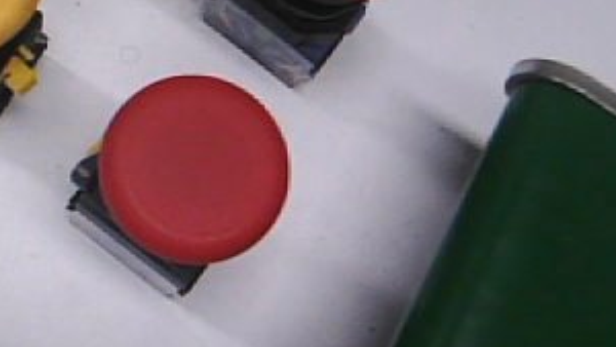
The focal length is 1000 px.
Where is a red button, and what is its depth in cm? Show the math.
Pixel: (194, 157)
Opposite edges: (127, 102), (261, 235)
Size in pixels = √((261 - 127)² + (235 - 102)²) = 189 px
Real size ≈ 3.7 cm
Distance = focal length × real size / size in pixels = 1000 × 3.7 / 189 = 19.6 cm
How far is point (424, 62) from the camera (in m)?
0.301
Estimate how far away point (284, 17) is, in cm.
25.5
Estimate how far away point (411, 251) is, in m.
0.285
